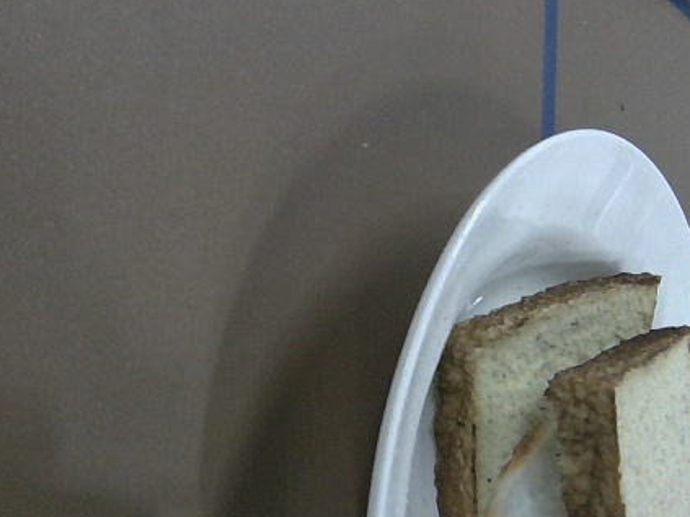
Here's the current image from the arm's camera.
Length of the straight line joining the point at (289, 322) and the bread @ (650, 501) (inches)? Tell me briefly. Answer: Best guess: 4.5 inches.
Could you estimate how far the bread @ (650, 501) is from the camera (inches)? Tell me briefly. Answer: I'd estimate 8.4 inches.
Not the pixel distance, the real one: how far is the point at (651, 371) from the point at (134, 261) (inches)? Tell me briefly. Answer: I get 5.9 inches.
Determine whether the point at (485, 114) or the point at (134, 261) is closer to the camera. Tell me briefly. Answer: The point at (134, 261) sits closer.
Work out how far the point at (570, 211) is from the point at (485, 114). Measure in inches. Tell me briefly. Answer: About 1.7 inches.
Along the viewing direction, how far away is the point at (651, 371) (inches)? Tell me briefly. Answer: Looks like 8.7 inches.
